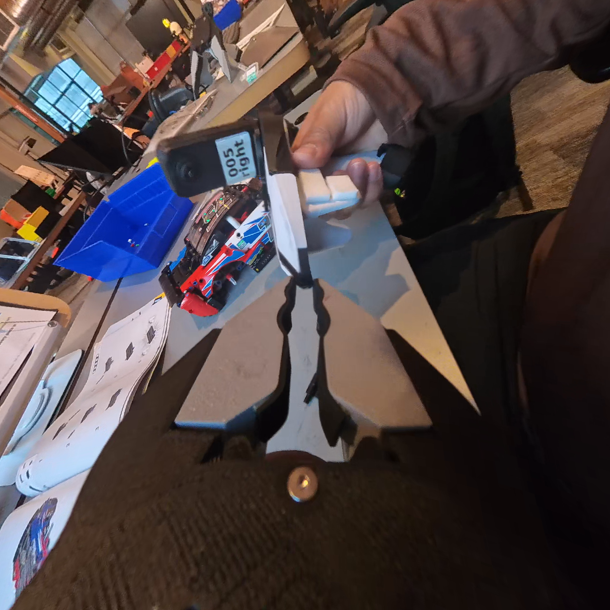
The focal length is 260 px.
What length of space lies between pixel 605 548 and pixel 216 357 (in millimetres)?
249

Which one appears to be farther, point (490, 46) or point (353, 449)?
point (490, 46)

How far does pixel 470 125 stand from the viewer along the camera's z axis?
0.655 m

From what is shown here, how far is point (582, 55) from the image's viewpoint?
0.704ft

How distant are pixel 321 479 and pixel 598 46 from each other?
0.372 meters

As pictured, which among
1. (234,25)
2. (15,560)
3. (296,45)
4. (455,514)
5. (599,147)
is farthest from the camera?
(234,25)

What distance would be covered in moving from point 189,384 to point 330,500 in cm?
4.8

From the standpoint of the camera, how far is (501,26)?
18.4 centimetres

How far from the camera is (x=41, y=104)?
15.979 ft

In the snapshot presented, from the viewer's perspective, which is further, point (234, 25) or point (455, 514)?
point (234, 25)

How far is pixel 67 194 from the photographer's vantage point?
14.943 feet

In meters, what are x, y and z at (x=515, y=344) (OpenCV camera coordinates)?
(0.185, 0.035, 0.227)

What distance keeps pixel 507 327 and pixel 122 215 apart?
34.59 inches

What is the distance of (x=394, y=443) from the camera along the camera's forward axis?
0.061m

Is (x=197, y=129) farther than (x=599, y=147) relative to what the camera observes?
Yes

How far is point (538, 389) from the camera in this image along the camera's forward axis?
0.189 metres

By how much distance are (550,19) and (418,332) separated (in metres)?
0.241

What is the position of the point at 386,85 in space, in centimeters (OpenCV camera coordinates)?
(6.3, -17.0, 20.0)

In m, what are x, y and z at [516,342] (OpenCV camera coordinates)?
(0.186, 0.034, 0.227)

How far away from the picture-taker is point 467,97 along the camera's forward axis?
21.3 cm

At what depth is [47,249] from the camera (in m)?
1.575

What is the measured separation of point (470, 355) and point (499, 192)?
39.28 inches

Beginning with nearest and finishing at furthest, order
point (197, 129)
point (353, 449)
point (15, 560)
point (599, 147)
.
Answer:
1. point (353, 449)
2. point (599, 147)
3. point (15, 560)
4. point (197, 129)
